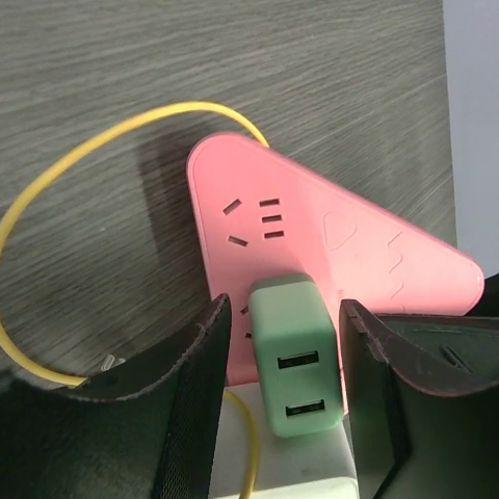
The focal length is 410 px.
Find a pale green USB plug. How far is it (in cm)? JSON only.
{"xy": [294, 342], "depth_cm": 12.6}
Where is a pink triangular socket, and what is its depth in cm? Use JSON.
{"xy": [292, 222], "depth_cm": 15.6}
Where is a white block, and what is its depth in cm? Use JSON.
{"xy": [311, 467], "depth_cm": 12.4}
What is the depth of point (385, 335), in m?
0.104
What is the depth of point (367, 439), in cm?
9.0
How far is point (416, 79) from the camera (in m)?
0.304
